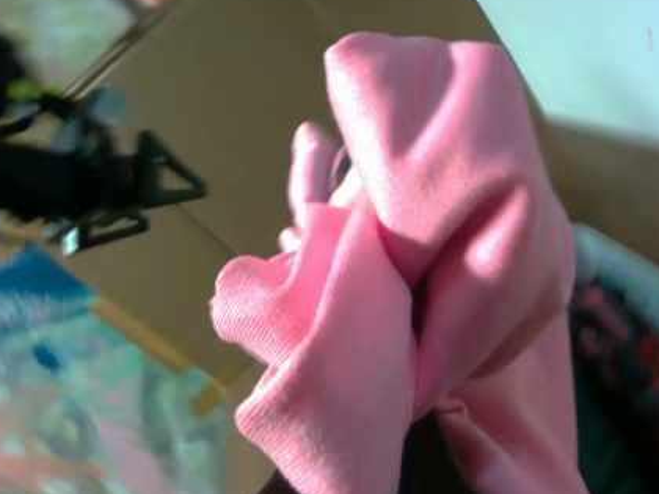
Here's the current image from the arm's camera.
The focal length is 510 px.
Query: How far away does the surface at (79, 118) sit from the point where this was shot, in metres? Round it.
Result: 0.44 m.
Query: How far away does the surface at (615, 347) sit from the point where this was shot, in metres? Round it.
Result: 0.39 m.
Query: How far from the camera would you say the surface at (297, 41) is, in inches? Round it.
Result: 34 in.
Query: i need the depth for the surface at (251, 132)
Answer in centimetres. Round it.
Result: 89 cm.
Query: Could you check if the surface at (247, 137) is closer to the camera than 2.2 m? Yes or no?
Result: Yes.
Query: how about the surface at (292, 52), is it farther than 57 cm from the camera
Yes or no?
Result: Yes.
